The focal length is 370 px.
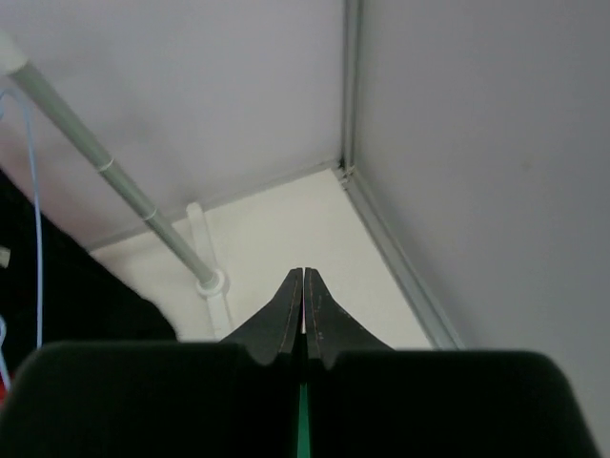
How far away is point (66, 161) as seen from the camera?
23.64 inches

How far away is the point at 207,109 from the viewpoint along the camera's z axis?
0.63 metres

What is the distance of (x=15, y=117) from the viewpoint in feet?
1.71

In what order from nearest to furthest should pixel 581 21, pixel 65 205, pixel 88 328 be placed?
pixel 581 21, pixel 88 328, pixel 65 205

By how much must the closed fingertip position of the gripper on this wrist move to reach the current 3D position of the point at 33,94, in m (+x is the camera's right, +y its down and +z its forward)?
(-0.223, -0.132, 0.154)

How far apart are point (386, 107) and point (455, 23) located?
0.729ft

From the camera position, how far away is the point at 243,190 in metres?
0.81

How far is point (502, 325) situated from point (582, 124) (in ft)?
1.01

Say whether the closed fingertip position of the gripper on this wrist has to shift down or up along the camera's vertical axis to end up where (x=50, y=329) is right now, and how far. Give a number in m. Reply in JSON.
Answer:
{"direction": "down", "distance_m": 0.103}

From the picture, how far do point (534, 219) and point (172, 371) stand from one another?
0.43 m

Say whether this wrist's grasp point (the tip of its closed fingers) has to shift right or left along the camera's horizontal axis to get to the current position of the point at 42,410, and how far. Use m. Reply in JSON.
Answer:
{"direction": "left", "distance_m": 0.021}

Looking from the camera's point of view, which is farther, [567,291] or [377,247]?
[377,247]

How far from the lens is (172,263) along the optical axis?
72.1 centimetres

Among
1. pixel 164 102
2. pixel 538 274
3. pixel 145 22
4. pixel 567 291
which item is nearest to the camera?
pixel 567 291

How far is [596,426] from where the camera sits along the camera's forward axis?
1.327 ft

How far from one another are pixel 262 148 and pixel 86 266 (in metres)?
0.38

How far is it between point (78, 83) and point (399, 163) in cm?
50.6

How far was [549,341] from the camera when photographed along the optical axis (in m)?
0.43

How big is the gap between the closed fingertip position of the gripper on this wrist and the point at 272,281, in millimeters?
545

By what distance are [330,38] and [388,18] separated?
0.13m

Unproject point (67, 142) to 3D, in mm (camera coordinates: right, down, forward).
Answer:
(-375, -143, 577)

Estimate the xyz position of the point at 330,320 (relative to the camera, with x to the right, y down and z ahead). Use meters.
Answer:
(0.006, 0.021, 0.092)

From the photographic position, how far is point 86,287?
58.5 cm

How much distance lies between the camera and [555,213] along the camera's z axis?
35.4 cm

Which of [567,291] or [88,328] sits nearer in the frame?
[567,291]

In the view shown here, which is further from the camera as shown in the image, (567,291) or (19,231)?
(19,231)

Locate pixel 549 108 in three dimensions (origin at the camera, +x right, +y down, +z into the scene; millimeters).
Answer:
(212, -109, 320)
